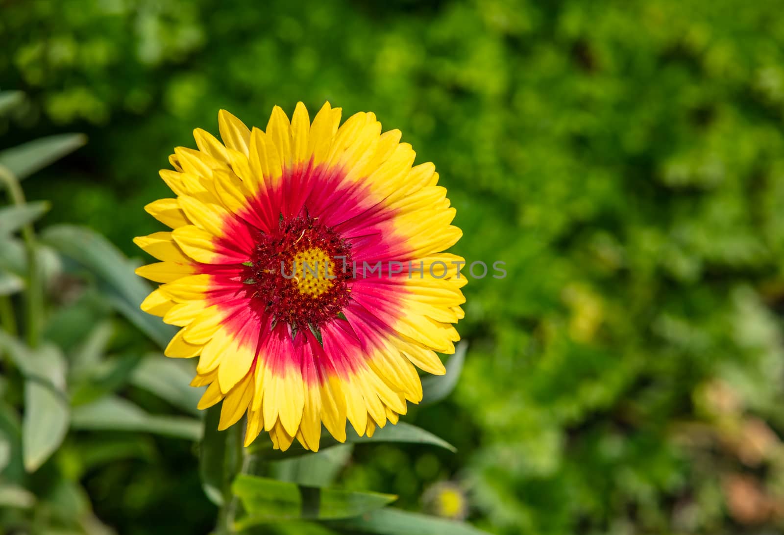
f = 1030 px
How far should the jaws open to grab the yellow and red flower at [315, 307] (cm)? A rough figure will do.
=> roughly 7 cm
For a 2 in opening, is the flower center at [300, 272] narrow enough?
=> yes
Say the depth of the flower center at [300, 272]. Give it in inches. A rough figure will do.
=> roughly 9 in
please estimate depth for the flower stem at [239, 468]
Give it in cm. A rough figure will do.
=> roughly 23 cm
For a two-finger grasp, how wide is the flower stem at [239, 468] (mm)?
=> roughly 5 mm
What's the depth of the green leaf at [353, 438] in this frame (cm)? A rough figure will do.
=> roughly 22 cm
